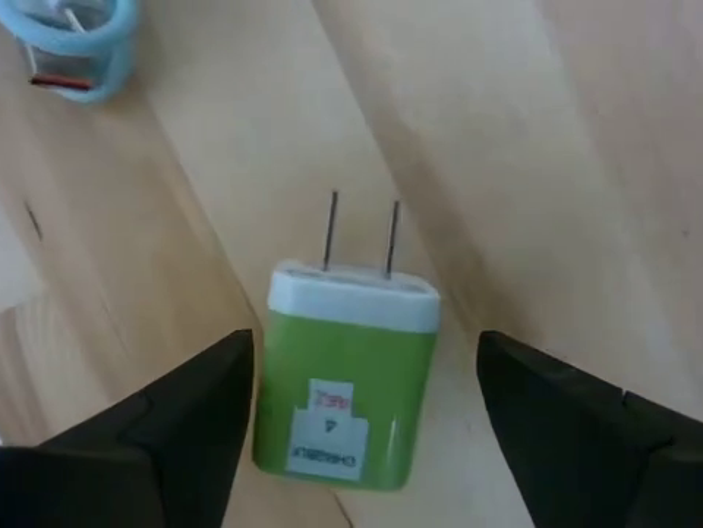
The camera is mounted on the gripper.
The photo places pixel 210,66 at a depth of 11cm.
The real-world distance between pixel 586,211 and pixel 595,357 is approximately 4cm.
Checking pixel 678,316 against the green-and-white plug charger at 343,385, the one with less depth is the green-and-white plug charger at 343,385.
